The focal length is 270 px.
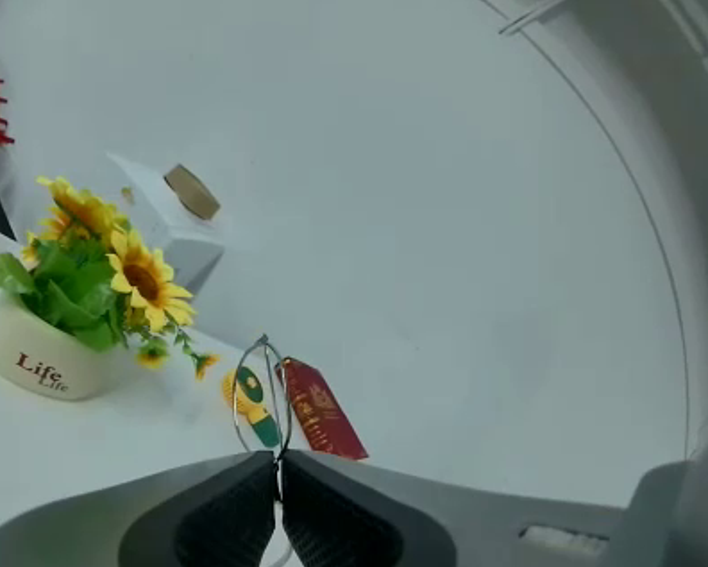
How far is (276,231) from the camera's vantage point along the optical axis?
2.523 ft

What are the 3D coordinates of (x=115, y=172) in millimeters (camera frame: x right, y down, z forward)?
(-508, -271, 436)

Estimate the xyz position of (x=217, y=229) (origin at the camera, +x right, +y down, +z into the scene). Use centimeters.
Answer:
(-38.9, -16.6, 71.6)

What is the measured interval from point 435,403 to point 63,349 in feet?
2.977

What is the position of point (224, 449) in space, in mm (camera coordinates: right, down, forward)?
(-164, 225, 292)

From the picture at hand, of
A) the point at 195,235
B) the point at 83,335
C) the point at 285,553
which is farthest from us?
the point at 195,235

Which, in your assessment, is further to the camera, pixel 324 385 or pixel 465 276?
pixel 465 276

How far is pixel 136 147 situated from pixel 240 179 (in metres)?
0.441

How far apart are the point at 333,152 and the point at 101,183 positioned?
62.8 cm

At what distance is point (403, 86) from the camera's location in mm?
793

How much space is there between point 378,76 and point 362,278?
648 mm

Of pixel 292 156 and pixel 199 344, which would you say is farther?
pixel 292 156

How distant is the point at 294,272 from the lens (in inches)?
30.57

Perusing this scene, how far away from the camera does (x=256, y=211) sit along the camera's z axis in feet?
2.500

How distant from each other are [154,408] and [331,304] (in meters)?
0.580

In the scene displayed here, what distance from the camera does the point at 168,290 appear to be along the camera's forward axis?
0.196 meters

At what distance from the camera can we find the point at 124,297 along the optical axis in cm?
15.7

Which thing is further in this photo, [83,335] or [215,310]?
[215,310]

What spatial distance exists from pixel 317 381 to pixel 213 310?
39.1 cm

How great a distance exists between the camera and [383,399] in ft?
2.644

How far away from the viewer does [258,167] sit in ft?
2.494

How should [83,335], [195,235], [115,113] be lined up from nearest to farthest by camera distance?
[83,335], [195,235], [115,113]

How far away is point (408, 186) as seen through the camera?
2.626 feet
